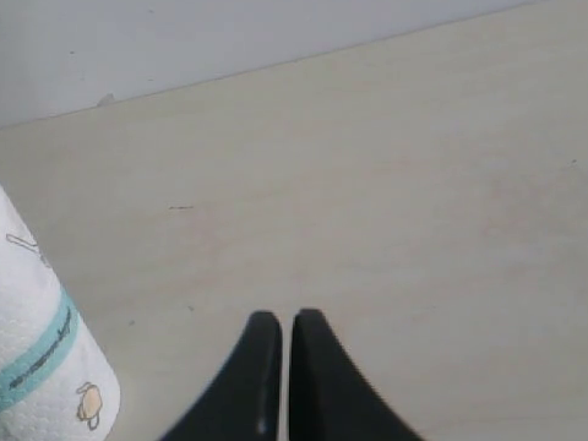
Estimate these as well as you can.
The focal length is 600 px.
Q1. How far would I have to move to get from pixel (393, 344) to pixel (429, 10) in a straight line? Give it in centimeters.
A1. Roughly 43.2 cm.

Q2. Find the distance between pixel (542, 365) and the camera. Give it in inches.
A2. Roughly 11.9 in.

